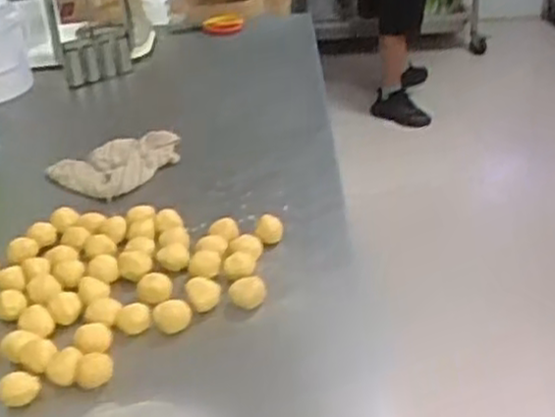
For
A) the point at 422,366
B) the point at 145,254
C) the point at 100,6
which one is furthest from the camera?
the point at 100,6

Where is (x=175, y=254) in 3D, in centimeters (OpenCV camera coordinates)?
(-14.7, 6.6, 110.3)

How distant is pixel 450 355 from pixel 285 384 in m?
0.516

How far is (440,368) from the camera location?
135.0 centimetres

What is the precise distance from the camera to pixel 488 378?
54.45 inches

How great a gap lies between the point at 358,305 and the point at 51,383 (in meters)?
0.425

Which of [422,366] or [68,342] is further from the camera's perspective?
[422,366]

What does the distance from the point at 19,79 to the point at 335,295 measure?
3.607 feet

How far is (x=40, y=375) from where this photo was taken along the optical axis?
88.4 cm

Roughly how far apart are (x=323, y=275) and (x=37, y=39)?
1.017 m

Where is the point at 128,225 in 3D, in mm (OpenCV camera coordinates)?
(-211, 24, 1085)

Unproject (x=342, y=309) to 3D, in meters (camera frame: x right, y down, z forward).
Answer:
(0.087, 0.135, 1.026)

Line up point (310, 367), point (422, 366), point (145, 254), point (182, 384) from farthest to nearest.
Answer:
point (422, 366)
point (145, 254)
point (310, 367)
point (182, 384)

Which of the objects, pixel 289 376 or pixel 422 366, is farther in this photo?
pixel 422 366

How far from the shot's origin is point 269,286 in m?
0.958

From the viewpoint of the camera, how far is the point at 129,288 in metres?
0.983

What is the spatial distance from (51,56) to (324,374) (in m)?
1.145

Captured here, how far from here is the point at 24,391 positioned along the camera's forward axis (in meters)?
0.847

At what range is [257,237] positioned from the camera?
1.102 meters

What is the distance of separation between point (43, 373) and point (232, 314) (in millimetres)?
227

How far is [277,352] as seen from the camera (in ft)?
3.023

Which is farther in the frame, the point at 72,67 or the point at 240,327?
the point at 72,67

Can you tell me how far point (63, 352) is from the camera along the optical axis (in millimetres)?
893
